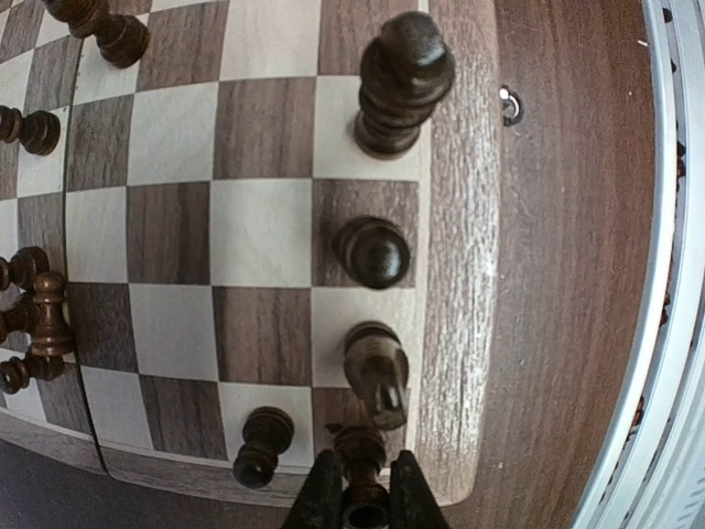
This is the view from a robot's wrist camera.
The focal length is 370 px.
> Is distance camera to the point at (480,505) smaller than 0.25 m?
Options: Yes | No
Yes
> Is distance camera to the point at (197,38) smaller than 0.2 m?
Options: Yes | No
Yes
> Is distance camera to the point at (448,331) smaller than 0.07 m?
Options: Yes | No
No
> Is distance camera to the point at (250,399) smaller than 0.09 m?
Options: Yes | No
No
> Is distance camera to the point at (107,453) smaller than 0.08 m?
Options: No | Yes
No
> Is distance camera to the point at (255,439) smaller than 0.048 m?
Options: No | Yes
No
